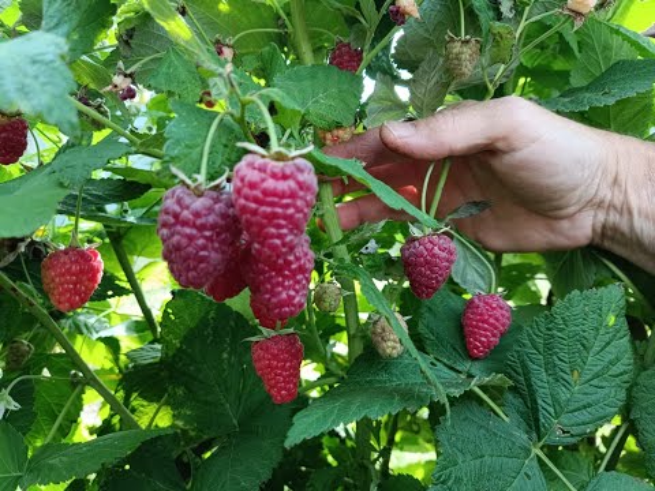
How wide do my fingers need to spread to hold the unripe green raspberry at (461,56)? No need to be exact. Answer: ~14 millimetres.
I'm wondering whether the ripe red raspberry at (273,202) is less wide than 10 millimetres. Reply YES or NO. Answer: NO.
Of the unripe green raspberry at (461,56) and the ripe red raspberry at (273,202), which one is farther from the camera? Answer: The unripe green raspberry.
